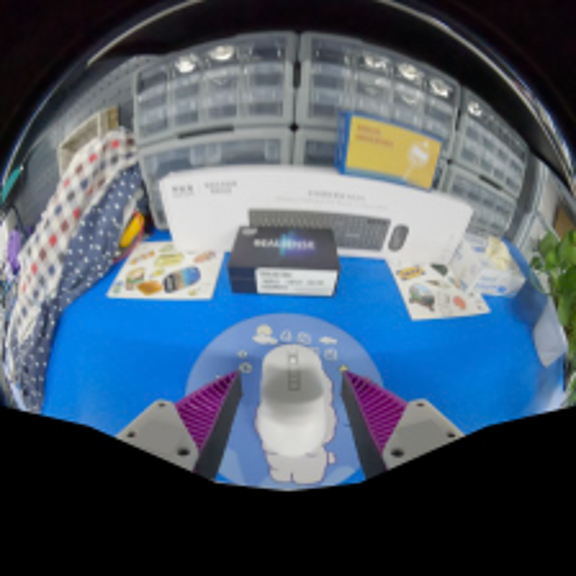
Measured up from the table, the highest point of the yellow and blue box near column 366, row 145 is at 0.228 m.
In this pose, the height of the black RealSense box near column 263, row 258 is 0.055 m.
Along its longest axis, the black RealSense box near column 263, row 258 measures 0.140 m.
